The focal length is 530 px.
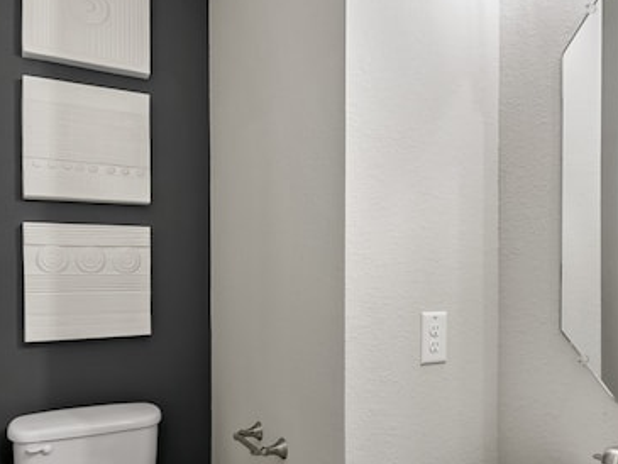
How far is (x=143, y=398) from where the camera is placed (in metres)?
1.97

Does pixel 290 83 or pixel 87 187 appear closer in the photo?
pixel 290 83

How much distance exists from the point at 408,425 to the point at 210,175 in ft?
4.23

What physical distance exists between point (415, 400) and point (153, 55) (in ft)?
5.15

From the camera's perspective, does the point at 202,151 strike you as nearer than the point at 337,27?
No

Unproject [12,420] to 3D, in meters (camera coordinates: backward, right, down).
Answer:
(-1.76, -0.96, 0.62)

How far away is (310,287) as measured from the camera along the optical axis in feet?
4.24

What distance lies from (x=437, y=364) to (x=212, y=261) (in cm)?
111

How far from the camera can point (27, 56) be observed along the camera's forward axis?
1.85 m

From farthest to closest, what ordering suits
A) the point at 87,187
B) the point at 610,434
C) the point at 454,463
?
the point at 87,187 > the point at 454,463 > the point at 610,434

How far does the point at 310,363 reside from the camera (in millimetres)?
1286

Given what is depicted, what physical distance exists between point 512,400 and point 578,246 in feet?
1.42

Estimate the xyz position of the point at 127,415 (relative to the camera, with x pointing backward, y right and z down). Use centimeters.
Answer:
(-178, -60, 62)

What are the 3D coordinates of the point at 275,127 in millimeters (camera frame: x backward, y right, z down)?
(-1526, -92, -294)

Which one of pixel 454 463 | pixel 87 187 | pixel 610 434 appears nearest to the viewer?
pixel 610 434

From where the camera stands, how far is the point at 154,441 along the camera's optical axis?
5.93 feet

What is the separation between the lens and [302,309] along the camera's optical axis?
1338 millimetres

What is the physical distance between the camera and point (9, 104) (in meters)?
1.84

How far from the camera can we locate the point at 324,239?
123 cm

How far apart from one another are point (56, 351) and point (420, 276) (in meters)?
1.33

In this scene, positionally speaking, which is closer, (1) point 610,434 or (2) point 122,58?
(1) point 610,434

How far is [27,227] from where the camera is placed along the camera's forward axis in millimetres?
1809

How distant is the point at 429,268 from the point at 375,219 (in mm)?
196
